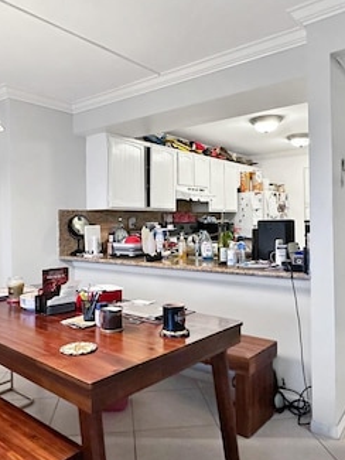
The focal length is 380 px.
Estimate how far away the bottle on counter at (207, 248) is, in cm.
318.2
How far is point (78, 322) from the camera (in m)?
1.772
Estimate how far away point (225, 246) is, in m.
3.137
